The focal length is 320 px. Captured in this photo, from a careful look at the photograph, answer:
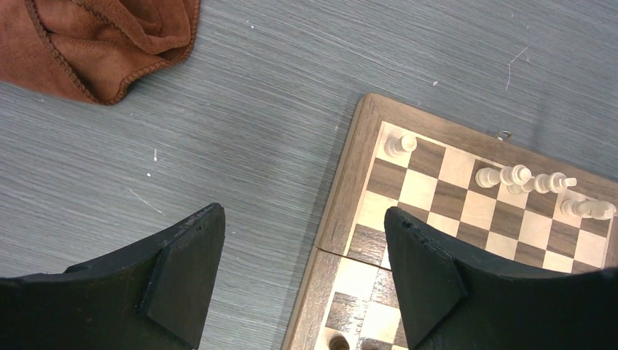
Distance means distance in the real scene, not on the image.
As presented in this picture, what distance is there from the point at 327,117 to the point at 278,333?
0.652ft

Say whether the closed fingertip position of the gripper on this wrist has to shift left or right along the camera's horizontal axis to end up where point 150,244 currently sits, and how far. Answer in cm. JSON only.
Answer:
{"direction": "left", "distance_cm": 4.6}

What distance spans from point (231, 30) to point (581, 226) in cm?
37.9

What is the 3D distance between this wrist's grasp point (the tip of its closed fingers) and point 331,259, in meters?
0.124

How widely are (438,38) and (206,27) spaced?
22.6 cm

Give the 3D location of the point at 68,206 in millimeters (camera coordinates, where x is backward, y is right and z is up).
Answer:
(-258, -199, -24)

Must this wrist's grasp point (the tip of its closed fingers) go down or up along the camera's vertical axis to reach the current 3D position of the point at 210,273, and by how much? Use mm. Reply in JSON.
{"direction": "down", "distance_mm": 22}

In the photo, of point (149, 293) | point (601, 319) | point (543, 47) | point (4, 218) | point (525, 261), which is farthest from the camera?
point (543, 47)

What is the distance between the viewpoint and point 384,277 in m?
0.266

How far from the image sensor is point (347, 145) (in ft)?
0.915

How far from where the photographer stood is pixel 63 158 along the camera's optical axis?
0.850 ft

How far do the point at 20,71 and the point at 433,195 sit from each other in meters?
0.343

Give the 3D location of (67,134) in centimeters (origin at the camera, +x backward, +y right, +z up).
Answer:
(-26.1, -20.2, 3.6)

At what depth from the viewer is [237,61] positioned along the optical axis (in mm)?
286

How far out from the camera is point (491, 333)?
0.210 feet

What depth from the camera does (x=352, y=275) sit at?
0.262m

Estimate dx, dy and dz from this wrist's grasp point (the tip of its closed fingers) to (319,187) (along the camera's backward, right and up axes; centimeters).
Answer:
(-14.0, 1.2, 0.9)

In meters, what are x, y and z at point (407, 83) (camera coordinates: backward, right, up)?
(-0.309, 0.097, 0.092)

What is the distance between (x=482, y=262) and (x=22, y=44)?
0.313 m

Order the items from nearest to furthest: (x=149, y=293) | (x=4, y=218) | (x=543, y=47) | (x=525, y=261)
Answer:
(x=149, y=293) → (x=4, y=218) → (x=525, y=261) → (x=543, y=47)

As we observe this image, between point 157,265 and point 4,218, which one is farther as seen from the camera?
point 4,218

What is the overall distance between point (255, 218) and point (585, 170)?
1.149 feet

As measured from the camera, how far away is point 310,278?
0.259 metres

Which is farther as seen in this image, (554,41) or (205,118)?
(554,41)

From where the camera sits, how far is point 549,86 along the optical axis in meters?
0.333

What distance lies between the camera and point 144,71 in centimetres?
24.6

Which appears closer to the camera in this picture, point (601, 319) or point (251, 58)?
point (601, 319)
